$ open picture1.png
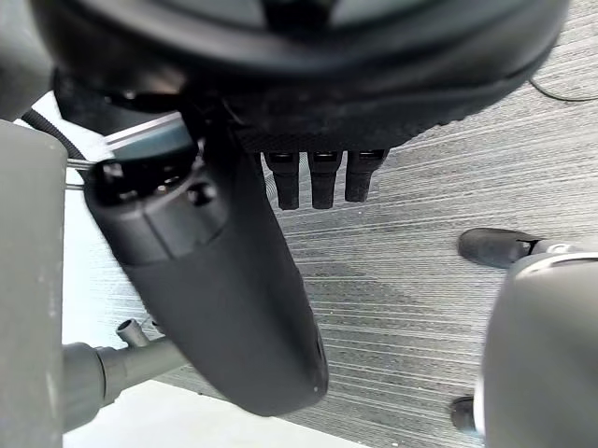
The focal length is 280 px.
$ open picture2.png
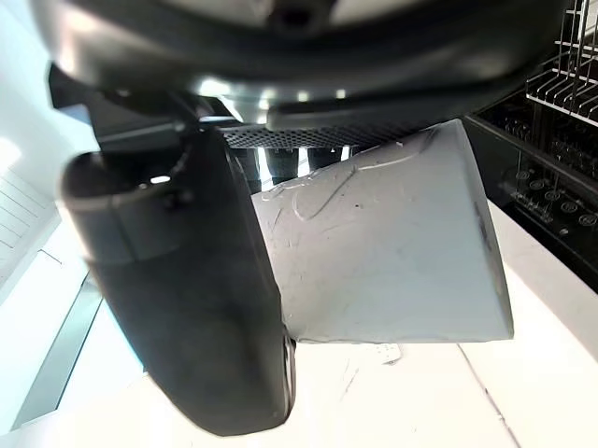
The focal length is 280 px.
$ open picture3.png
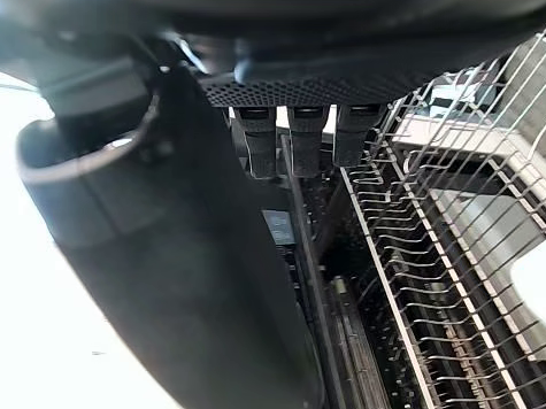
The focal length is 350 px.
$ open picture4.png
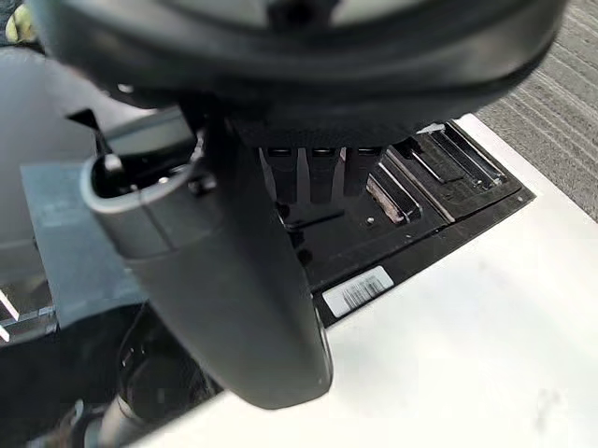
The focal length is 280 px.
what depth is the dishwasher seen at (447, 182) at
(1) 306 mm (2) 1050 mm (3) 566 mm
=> 1
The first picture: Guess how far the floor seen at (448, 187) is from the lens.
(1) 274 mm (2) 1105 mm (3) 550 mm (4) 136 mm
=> 3
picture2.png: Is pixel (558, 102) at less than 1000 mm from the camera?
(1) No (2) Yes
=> 2
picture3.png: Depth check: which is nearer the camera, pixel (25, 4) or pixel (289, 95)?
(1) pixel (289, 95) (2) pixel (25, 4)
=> 2
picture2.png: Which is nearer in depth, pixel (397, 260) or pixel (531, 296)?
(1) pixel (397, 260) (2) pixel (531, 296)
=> 1
